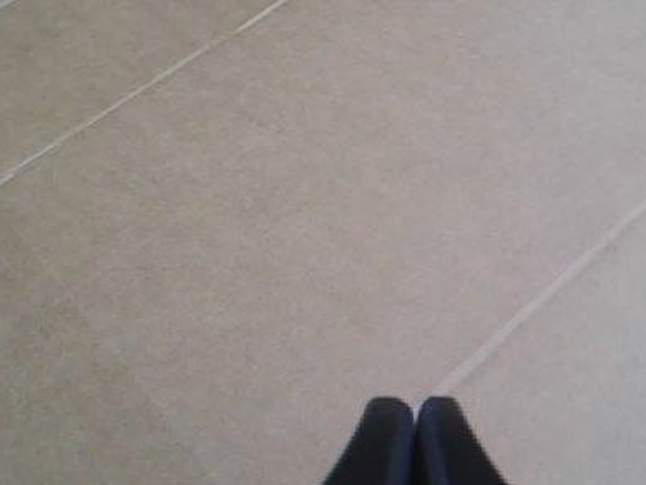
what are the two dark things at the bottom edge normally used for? they look like gripper fingers, which are used for grasping and holding things.
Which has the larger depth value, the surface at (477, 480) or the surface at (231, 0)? the surface at (231, 0)
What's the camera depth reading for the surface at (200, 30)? approximately 0.365 m
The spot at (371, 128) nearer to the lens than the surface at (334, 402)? nope
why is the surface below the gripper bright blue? it isn't blue, it's a beige-grey surface with pale lines across it.
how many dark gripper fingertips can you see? two of them
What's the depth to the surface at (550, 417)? approximately 0.247 m
